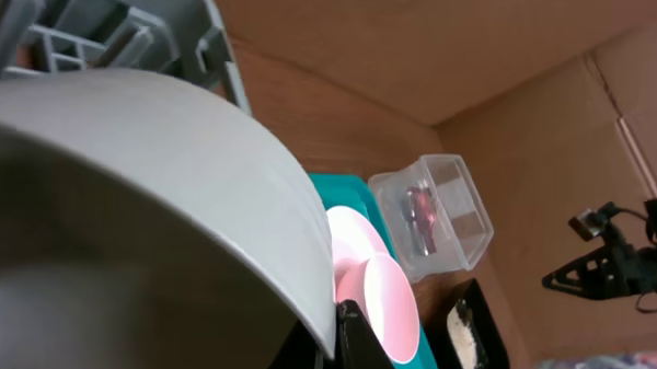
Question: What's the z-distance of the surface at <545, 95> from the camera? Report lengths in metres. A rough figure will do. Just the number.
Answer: 1.05

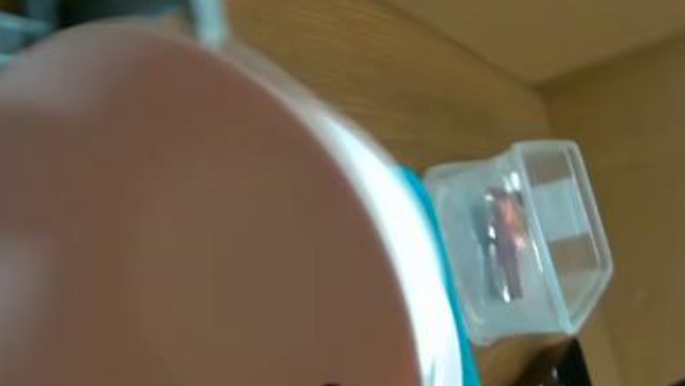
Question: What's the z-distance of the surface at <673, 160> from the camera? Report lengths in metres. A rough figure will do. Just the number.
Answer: 1.04

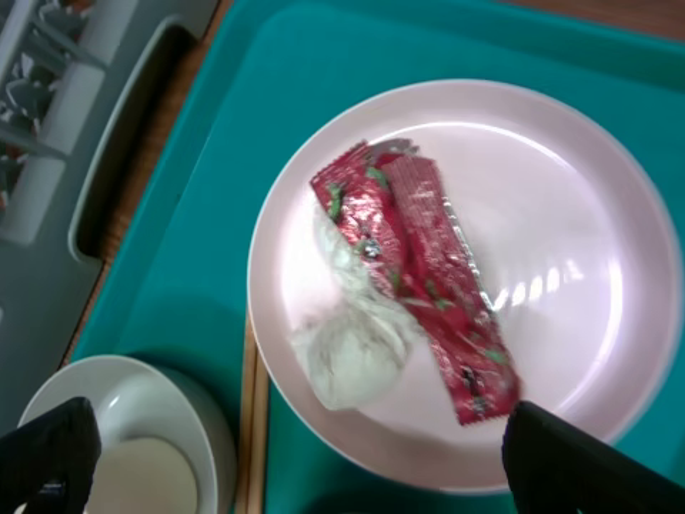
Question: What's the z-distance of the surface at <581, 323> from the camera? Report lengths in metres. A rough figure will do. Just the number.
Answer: 0.21

